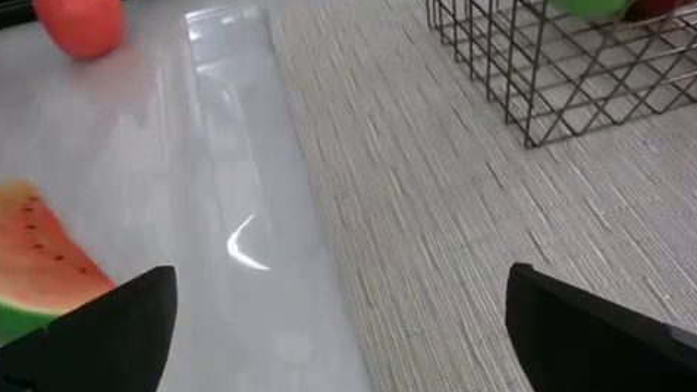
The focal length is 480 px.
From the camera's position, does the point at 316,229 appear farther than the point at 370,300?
Yes

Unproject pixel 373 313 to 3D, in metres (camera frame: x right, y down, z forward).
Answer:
(0.013, 0.062, 0.253)

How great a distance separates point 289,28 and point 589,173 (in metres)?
0.28

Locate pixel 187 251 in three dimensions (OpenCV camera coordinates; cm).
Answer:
(-10.0, 3.4, 28.6)

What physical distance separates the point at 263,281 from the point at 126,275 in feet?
0.28

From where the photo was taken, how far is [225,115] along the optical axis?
0.37 m

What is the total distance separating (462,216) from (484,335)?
74 millimetres

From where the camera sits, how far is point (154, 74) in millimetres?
409

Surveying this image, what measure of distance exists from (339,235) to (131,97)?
0.23 m

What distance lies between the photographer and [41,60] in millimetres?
436

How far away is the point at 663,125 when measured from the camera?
0.33 meters

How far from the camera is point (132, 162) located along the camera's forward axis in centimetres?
34.0

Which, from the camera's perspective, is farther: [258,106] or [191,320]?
[258,106]

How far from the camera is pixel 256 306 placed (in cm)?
26.0

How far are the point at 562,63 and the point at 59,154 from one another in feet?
1.28

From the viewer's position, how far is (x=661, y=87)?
351 mm

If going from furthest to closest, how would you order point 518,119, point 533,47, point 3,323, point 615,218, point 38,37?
point 38,37 → point 533,47 → point 518,119 → point 615,218 → point 3,323

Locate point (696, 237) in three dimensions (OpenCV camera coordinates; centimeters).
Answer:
(18.6, 2.3, 27.2)

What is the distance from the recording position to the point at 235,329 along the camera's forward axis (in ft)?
0.82

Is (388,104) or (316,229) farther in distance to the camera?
(388,104)

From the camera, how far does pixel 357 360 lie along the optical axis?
23.7 cm

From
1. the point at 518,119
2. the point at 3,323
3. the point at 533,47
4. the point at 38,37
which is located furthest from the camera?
the point at 38,37

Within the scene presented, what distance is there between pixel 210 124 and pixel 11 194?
0.14 m
